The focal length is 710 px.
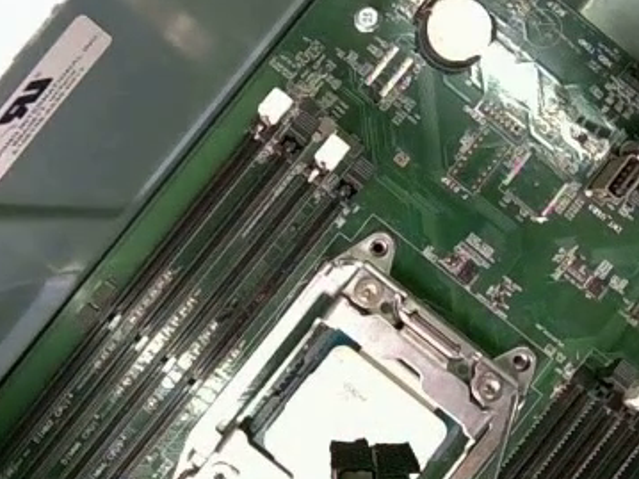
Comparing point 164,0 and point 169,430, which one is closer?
point 164,0

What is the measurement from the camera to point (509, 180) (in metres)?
0.215

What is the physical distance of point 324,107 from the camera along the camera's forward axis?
0.700 feet

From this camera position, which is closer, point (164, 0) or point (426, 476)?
point (164, 0)

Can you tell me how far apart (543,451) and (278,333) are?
0.087m

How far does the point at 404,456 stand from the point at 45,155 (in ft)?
0.312

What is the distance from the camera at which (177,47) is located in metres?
0.142

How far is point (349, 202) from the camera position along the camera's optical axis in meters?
0.210

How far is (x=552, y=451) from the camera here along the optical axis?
21.6 cm

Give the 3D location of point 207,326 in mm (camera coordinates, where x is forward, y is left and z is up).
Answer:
(213, 33, -26)

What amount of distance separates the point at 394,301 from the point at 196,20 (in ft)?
0.345

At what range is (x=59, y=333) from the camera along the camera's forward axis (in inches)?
8.43

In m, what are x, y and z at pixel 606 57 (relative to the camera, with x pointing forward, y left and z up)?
(0.215, -0.090, 0.057)

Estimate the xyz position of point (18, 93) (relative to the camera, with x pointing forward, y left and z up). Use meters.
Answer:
(0.098, 0.042, 0.020)

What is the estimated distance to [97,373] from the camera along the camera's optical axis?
213 millimetres

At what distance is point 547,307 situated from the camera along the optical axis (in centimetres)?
21.7

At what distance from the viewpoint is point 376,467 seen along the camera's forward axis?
0.480 feet

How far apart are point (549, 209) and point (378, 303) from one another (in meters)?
0.061

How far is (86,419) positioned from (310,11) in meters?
0.140

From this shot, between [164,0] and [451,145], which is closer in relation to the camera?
[164,0]

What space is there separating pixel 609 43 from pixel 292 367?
14.0cm
